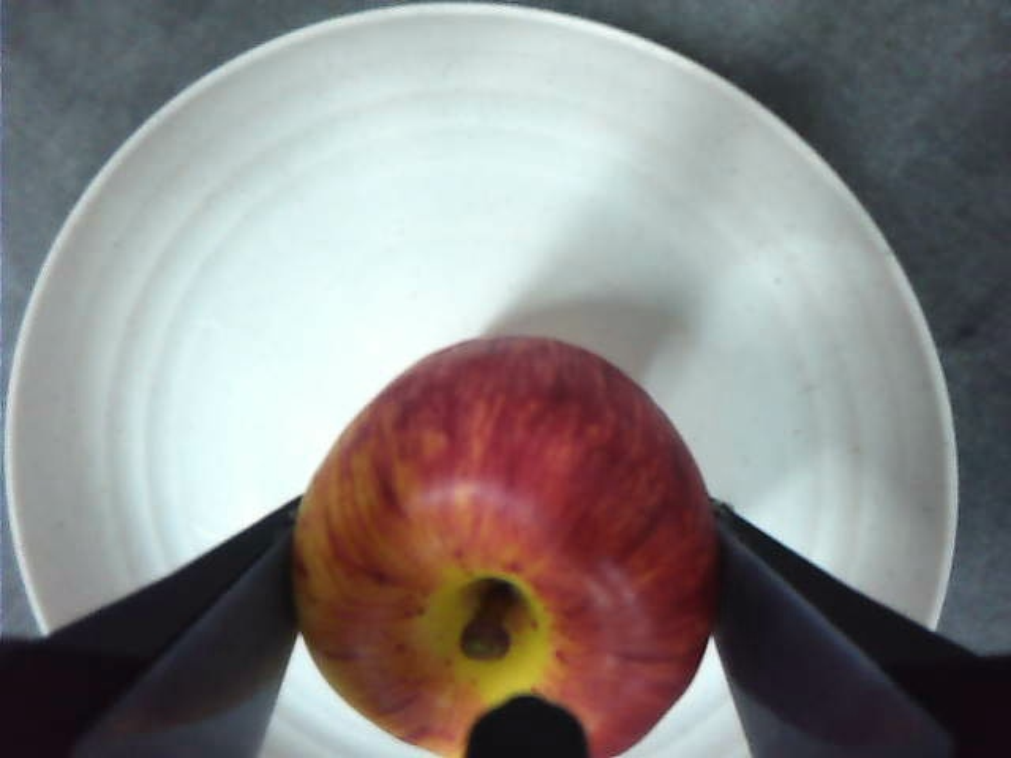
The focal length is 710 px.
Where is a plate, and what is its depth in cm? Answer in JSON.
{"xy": [390, 185], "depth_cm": 16.1}
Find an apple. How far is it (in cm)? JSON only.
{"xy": [507, 528], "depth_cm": 9.4}
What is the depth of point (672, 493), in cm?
10.1
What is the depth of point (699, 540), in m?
0.103
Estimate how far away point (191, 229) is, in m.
0.159
